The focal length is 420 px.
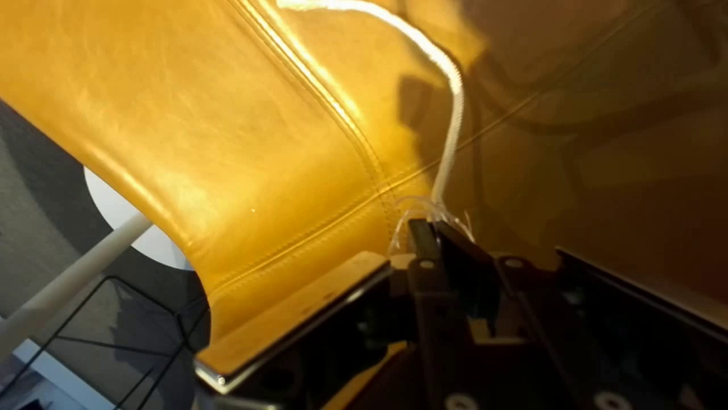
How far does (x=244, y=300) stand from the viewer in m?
0.347

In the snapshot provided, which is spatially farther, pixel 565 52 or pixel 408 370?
pixel 565 52

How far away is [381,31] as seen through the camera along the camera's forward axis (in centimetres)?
27.7

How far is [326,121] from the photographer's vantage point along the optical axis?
31.5 centimetres

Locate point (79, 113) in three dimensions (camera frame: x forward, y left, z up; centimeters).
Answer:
(35.4, 24.0, 7.8)

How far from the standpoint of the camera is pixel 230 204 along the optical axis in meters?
0.365

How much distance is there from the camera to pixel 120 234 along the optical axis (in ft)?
3.772

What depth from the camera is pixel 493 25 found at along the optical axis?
24.9 centimetres

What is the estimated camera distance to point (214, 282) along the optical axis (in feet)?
1.241

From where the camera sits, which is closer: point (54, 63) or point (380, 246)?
point (380, 246)

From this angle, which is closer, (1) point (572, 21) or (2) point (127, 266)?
(1) point (572, 21)

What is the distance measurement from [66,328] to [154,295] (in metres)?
0.612

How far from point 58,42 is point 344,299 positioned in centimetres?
35.7

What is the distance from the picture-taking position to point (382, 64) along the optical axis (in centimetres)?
28.6

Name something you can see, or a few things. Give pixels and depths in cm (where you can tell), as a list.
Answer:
- white rope (455, 102)
- tan leather chair (187, 125): 34.4 cm

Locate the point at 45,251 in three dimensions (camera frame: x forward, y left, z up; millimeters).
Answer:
(1630, 1241, -180)

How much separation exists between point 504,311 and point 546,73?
180 mm

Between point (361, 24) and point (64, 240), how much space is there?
5.713 ft
